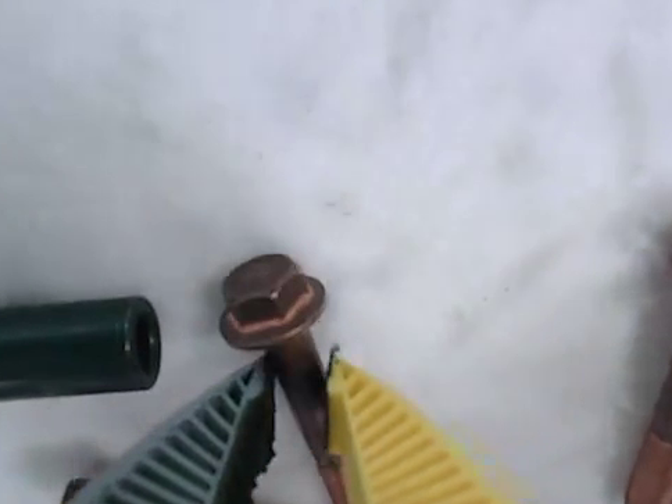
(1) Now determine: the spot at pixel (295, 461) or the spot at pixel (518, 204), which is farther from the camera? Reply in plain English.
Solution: That would be the spot at pixel (295, 461).
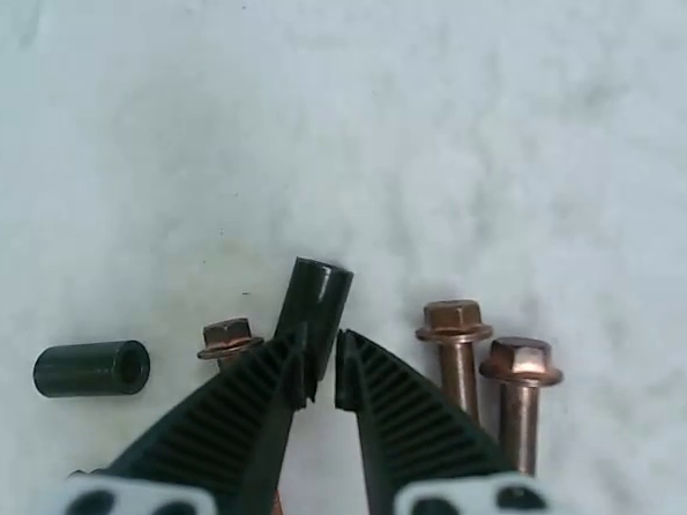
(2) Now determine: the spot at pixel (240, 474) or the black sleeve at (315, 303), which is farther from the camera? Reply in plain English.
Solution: That would be the black sleeve at (315, 303).
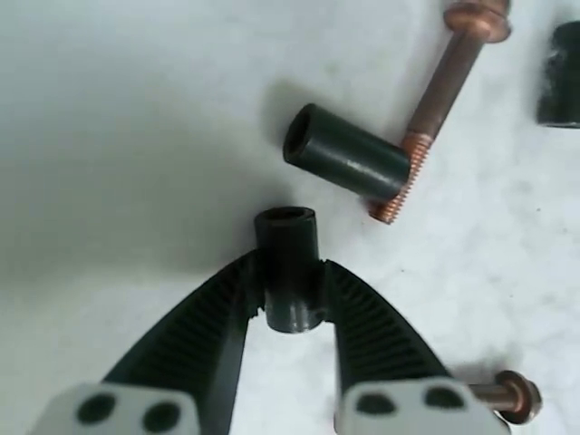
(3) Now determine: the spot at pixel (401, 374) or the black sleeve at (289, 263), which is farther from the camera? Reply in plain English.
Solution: That would be the black sleeve at (289, 263).
